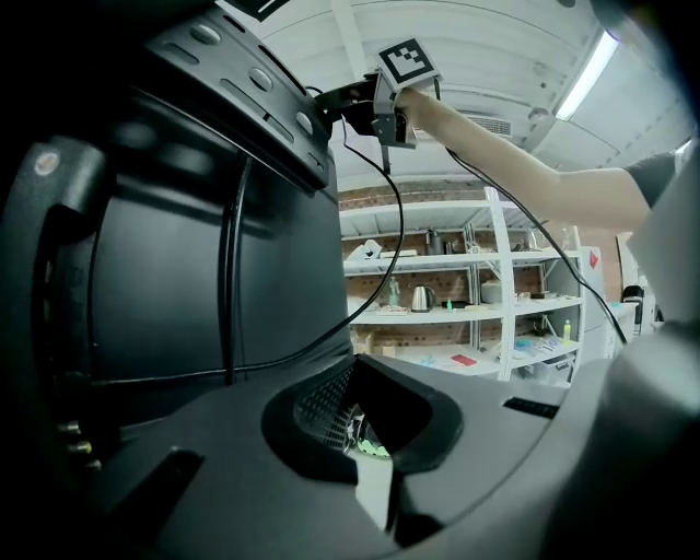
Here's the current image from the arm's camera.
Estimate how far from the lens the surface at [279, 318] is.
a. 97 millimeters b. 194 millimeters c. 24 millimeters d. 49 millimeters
b.
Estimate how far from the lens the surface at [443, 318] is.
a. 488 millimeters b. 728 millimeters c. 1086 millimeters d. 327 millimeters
c.
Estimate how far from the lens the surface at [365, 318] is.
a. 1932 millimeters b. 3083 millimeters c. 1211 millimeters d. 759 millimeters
c.
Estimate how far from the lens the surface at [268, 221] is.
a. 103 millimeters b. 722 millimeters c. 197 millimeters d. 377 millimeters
c.
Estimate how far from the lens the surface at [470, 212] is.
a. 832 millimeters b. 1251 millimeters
b.
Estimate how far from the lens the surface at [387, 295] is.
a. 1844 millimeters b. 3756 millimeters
a.
